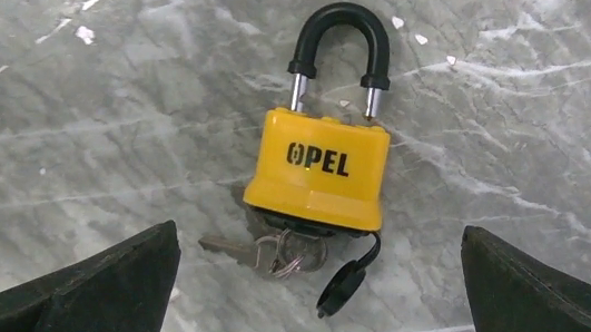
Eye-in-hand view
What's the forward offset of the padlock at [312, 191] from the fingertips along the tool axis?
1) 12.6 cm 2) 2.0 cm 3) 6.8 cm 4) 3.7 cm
2)
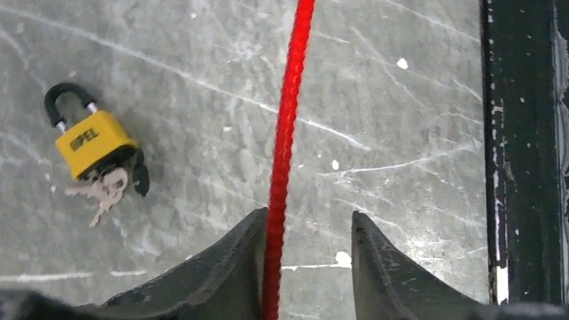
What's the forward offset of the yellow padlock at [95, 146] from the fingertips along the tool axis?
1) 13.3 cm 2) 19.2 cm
1)
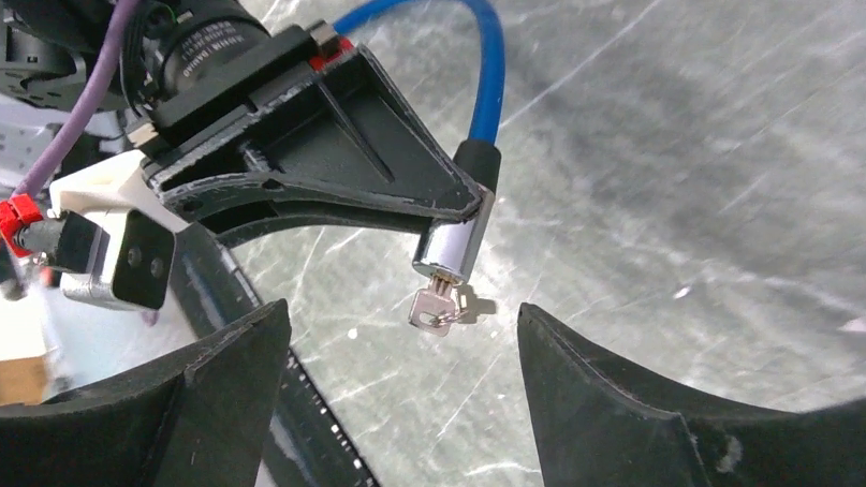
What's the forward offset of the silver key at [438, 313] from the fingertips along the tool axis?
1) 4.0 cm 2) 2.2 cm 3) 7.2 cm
2)
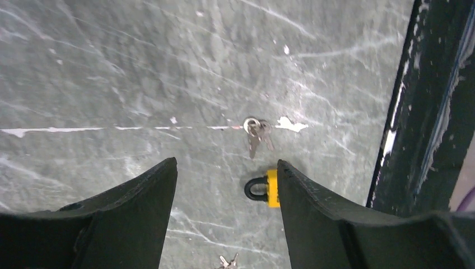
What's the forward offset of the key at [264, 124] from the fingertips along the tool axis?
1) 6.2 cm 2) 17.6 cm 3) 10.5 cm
3)
